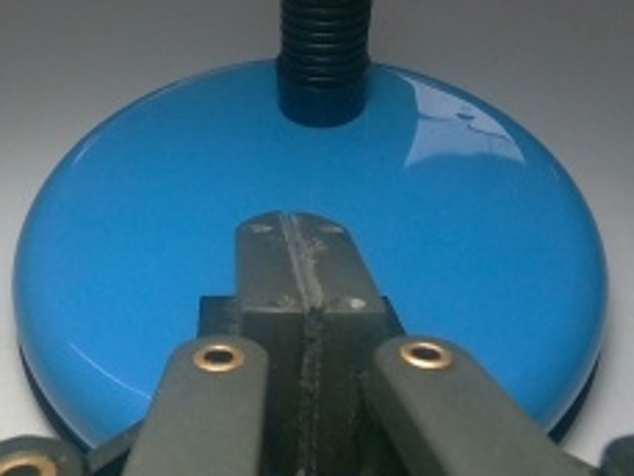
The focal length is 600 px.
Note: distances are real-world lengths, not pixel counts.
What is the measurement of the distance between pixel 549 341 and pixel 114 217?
0.096 m

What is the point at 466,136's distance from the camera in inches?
6.34

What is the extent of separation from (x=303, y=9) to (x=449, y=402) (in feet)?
0.354

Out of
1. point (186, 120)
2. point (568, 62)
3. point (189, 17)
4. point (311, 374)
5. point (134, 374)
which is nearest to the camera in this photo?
point (311, 374)

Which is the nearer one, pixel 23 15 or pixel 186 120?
pixel 186 120

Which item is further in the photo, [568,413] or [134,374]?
[568,413]

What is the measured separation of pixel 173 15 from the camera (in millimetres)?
258

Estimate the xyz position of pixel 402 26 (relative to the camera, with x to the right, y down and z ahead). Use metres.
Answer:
(0.033, -0.084, 0.250)

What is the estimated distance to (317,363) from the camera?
0.081 meters

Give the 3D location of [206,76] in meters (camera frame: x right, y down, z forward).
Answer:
(-0.033, -0.047, 0.176)

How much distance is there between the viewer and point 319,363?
0.081 meters

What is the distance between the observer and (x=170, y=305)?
0.120 metres

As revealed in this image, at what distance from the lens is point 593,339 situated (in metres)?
0.128

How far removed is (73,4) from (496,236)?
0.733ft

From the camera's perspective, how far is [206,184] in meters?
0.144

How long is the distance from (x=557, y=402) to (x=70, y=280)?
101 millimetres

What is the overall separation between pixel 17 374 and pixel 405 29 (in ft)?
0.636

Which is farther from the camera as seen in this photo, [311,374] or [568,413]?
[568,413]

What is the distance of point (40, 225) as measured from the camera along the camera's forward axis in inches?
5.29

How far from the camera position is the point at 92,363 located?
111mm

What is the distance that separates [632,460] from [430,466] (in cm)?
1.8

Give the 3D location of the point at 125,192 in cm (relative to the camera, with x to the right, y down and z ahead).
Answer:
(-4.6, -1.1, 14.1)

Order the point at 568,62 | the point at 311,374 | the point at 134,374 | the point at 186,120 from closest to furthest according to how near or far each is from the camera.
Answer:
1. the point at 311,374
2. the point at 134,374
3. the point at 186,120
4. the point at 568,62
